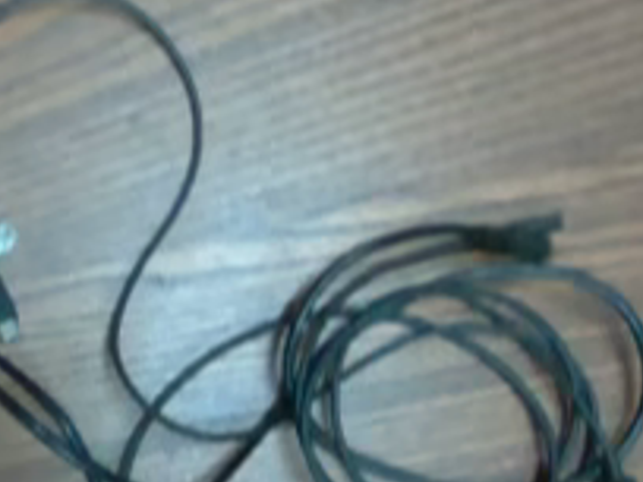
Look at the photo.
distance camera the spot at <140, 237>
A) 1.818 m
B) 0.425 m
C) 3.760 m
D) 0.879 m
B
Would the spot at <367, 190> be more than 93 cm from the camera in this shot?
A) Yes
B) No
B
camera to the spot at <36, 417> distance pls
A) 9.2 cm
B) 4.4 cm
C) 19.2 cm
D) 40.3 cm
D
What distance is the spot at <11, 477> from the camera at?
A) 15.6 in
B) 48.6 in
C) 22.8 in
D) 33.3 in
A
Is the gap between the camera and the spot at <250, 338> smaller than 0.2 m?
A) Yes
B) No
B
